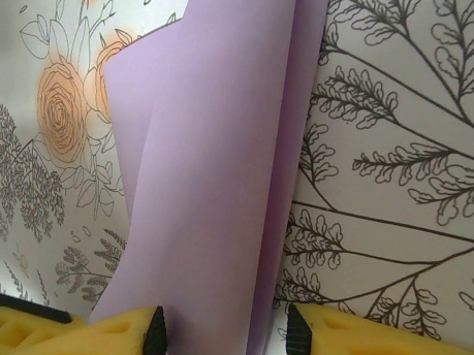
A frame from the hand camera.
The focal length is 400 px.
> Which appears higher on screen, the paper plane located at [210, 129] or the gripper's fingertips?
the paper plane located at [210, 129]
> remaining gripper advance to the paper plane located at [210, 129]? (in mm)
roughly 13mm
